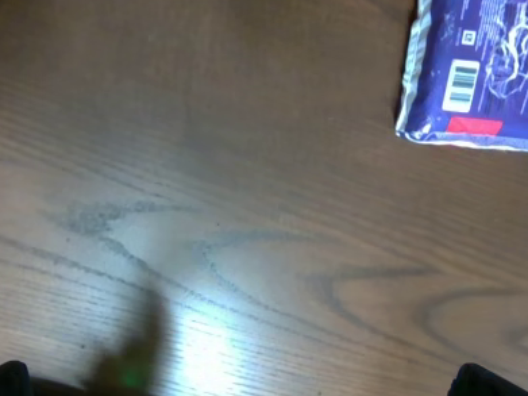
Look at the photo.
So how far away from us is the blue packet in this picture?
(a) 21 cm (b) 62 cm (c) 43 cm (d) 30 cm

(d) 30 cm

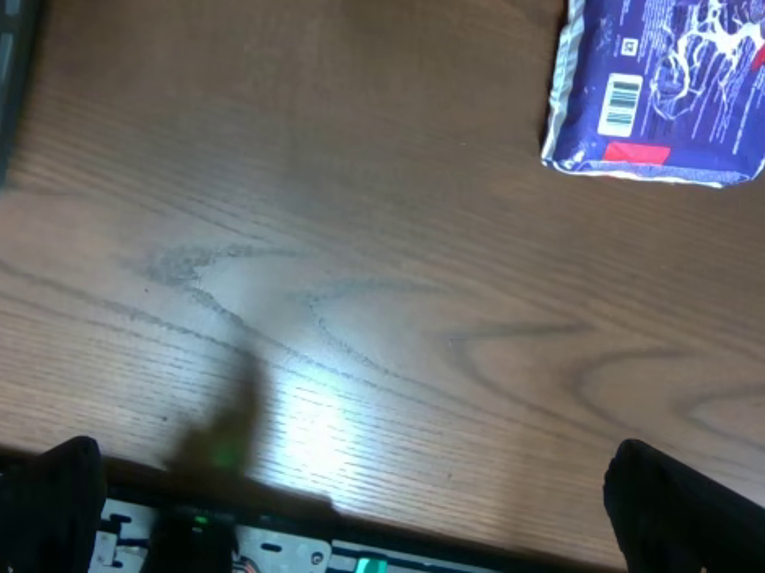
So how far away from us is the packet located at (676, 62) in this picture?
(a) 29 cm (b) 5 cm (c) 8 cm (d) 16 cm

(a) 29 cm

